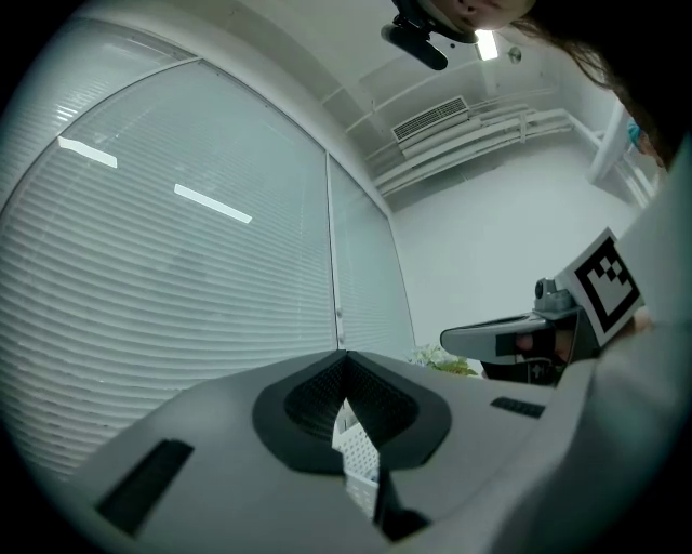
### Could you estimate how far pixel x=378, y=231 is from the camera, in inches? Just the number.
58.8

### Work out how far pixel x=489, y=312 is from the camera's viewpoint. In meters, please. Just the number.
1.126

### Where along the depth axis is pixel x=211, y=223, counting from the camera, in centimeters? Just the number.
35.4

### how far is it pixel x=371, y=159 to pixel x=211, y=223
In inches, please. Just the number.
90.6

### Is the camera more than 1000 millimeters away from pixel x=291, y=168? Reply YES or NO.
NO

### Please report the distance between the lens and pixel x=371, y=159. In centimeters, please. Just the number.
197.7

